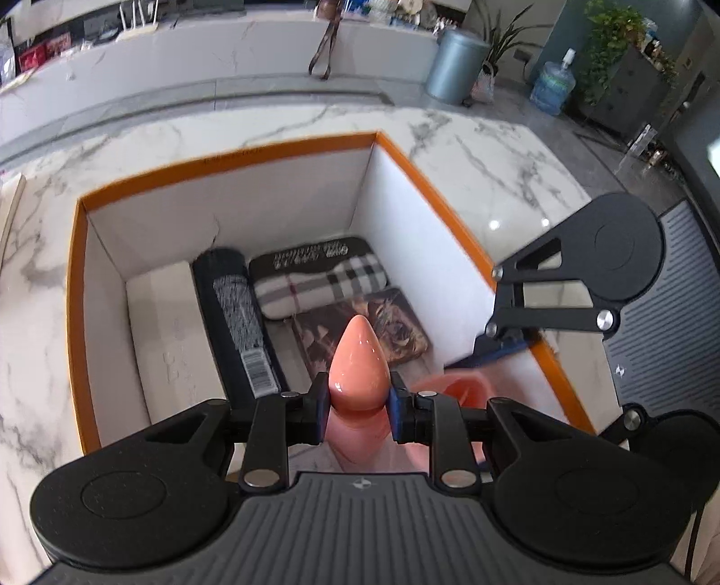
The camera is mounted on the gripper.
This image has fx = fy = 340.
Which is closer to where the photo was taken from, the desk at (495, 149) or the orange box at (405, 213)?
The orange box.
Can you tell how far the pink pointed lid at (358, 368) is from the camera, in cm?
Roughly 13.0 centimetres.
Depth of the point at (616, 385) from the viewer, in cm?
Roughly 9.1 centimetres.
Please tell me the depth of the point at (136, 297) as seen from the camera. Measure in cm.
Roughly 20.5 centimetres.
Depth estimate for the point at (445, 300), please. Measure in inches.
Roughly 8.7 inches.
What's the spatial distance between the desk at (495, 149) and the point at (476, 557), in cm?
Roughly 58.4 centimetres.
